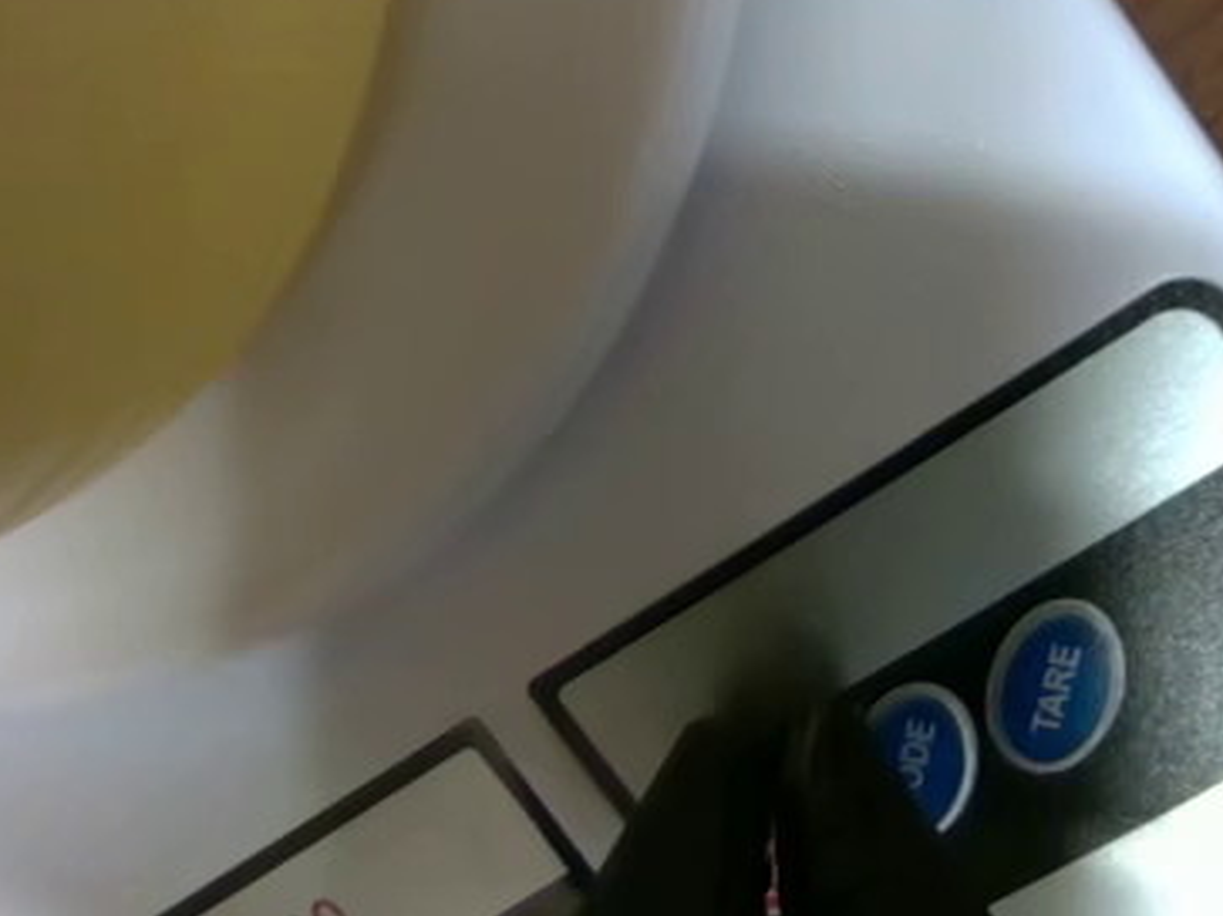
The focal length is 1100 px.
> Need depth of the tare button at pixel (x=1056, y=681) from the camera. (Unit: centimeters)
9.1
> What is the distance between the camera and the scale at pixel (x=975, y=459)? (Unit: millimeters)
89
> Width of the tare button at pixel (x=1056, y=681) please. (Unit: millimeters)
11
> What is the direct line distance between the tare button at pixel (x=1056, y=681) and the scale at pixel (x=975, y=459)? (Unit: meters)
0.020
